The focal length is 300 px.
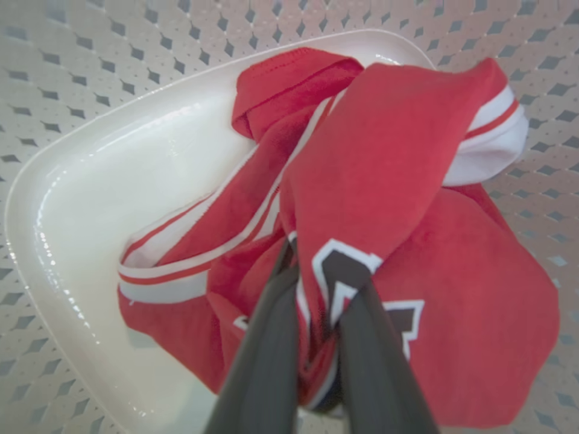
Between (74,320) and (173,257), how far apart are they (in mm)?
70

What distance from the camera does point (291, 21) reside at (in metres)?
0.132

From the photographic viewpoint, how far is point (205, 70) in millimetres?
147

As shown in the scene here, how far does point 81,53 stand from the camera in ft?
0.360

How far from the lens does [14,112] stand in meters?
0.117

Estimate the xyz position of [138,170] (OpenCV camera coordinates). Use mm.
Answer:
(-82, -26, 169)

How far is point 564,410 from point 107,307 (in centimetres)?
22.6

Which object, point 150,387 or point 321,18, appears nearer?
point 321,18

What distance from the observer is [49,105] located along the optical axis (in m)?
0.124

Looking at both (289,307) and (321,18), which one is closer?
(289,307)

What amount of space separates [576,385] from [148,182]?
0.225 metres

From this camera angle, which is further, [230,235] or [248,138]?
[248,138]

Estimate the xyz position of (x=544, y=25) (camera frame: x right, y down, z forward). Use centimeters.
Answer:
(9.9, -7.5, 9.7)

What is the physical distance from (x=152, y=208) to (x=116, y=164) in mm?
29

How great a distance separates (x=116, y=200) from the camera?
6.76 inches

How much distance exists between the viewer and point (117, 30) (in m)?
0.108

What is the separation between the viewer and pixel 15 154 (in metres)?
0.134

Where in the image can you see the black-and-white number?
(336, 266)
